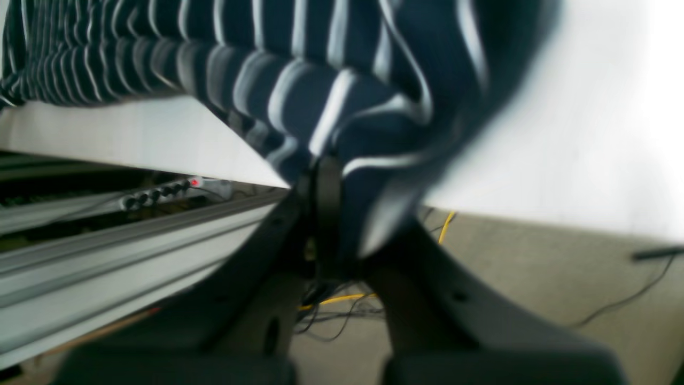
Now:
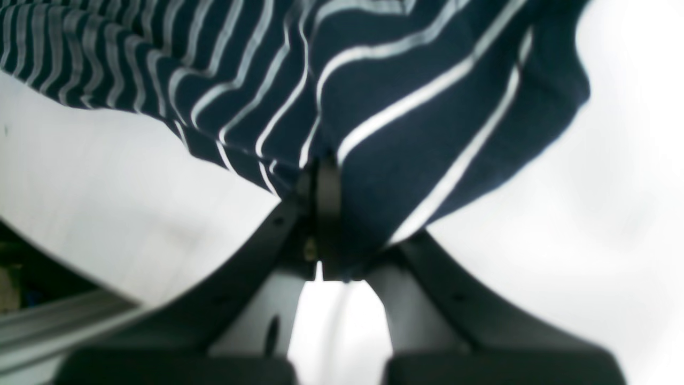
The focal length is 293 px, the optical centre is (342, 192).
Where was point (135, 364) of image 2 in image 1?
on the gripper
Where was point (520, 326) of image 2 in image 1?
on the gripper
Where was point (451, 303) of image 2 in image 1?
on the gripper
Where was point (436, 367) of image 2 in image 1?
on the gripper
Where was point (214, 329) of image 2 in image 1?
on the gripper
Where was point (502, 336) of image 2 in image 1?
on the gripper
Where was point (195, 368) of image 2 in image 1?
on the gripper
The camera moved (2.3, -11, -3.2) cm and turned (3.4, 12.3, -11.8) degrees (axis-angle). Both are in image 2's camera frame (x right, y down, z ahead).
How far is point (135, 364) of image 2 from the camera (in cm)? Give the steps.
Same point in image 1: it moves with the camera, so can't triangulate
Depth by eye ~ 3.8 cm
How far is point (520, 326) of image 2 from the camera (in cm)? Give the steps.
Same point in image 1: it moves with the camera, so can't triangulate
Depth by eye ~ 5.1 cm
